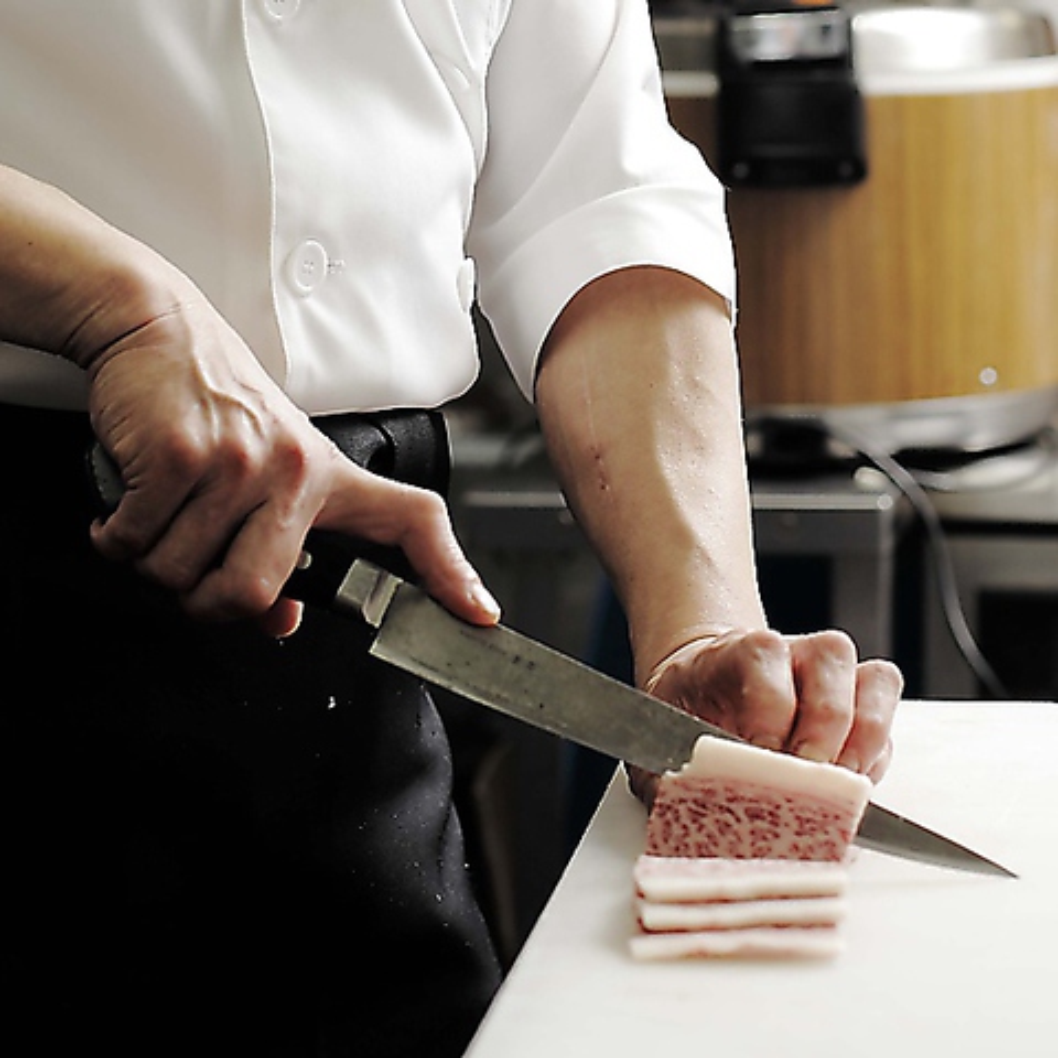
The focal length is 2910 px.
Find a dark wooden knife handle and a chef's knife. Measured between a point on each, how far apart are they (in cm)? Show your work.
Dark wooden knife handle: pixel (316, 547), depth ≈ 108.8 cm
Chef's knife: pixel (534, 677), depth ≈ 108.4 cm
Difference in the image plane ≈ 9.5 cm
Depth difference = 108.8 − 108.4 = 0.4 cm
Distance = √(difference in the image plane² + depth difference²) = √(9.5² + 0.4²) = 9.5 cm
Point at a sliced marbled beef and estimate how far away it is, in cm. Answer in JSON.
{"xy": [746, 856], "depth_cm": 107.8}
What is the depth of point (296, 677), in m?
1.22
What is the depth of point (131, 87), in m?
1.17
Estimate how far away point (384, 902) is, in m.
1.25
